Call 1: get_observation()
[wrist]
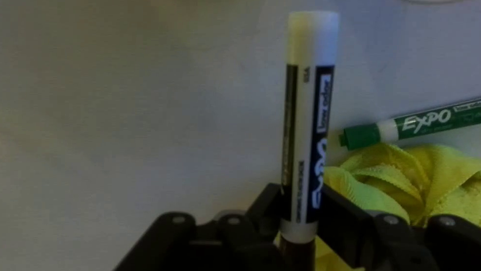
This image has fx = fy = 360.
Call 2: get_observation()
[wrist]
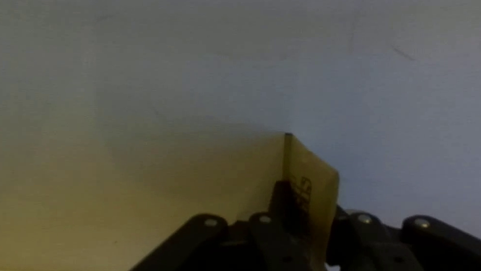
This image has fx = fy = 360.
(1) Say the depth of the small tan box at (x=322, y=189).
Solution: 5.2in
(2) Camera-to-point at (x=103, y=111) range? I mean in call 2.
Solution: 6.2in
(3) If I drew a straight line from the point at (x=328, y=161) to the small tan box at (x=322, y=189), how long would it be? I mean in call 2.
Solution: 1.4in
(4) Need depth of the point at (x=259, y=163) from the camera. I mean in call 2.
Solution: 6.5in
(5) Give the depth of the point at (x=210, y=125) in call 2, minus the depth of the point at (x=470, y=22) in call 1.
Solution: -2.8in
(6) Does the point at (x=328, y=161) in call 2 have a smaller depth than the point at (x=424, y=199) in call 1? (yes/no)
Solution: yes
